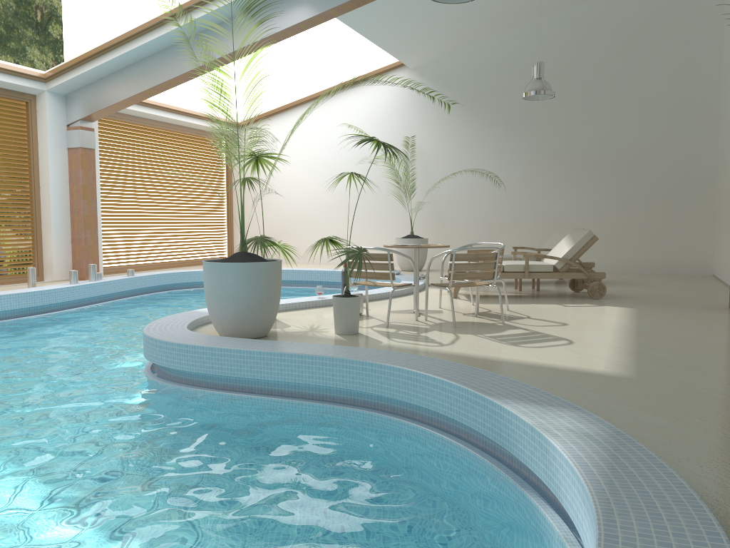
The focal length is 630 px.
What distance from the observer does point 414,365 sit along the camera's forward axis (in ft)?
12.8

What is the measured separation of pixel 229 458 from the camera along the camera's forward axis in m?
3.29

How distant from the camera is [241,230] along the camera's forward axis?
5309 millimetres

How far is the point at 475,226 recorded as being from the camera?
42.4 ft

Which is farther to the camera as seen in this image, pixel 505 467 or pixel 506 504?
pixel 505 467

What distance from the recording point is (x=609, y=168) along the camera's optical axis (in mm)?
11825

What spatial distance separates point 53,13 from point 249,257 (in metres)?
19.7

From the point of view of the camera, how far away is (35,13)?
19.9 metres

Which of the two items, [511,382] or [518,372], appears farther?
[518,372]

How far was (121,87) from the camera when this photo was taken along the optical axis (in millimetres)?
9940

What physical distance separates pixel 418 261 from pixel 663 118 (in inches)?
286

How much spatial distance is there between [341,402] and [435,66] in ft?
33.5

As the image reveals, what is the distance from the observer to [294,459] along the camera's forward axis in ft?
10.7

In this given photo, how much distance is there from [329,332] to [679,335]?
9.85ft

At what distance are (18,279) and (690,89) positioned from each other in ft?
38.7

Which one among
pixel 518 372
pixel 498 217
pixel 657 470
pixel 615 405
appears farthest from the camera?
pixel 498 217

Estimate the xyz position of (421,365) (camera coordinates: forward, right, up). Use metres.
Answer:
(3.91, 0.35, -0.57)

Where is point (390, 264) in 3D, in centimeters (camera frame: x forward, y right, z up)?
(586, 23, 9)

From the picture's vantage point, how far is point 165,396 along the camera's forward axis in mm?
4461

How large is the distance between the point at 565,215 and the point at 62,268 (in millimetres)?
9106

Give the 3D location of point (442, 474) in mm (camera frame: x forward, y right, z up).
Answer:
(3076, 376, -973)

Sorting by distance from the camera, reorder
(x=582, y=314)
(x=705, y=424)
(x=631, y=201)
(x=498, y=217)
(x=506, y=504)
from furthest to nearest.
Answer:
(x=498, y=217) > (x=631, y=201) > (x=582, y=314) > (x=705, y=424) > (x=506, y=504)

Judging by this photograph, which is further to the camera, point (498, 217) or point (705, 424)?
point (498, 217)
